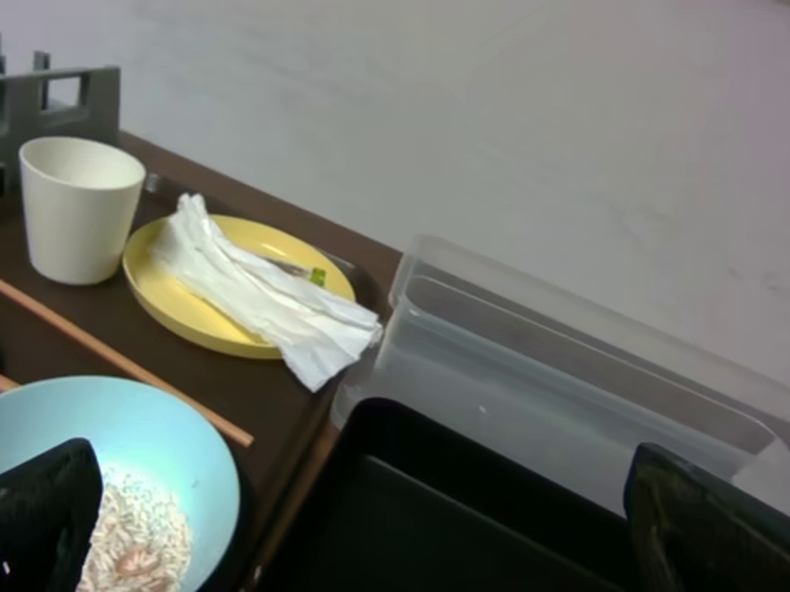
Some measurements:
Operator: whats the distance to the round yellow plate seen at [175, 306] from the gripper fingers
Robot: Close to 12.9 in.
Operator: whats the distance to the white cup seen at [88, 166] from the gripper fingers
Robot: Close to 14.0 in.
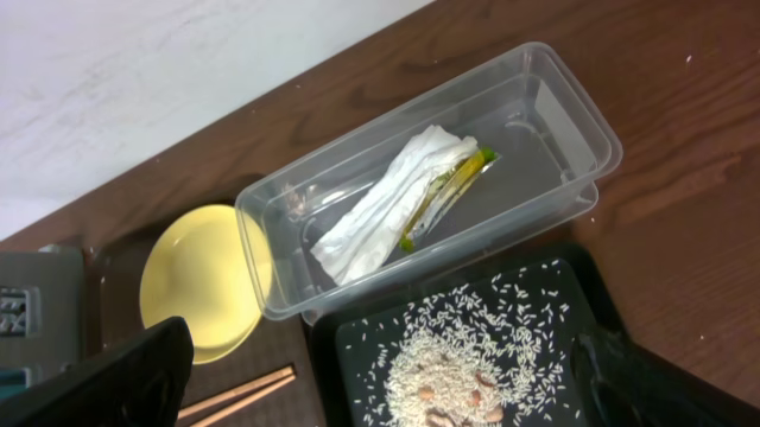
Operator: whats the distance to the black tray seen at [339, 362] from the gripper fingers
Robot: Close to 13.1 in.
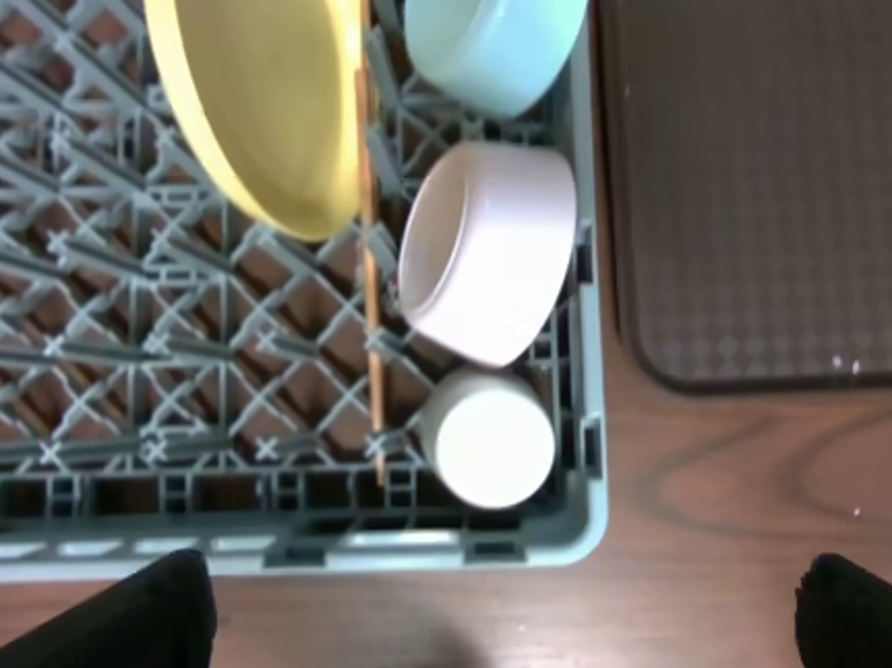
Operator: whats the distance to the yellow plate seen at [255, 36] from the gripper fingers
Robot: Close to 12.7 in.
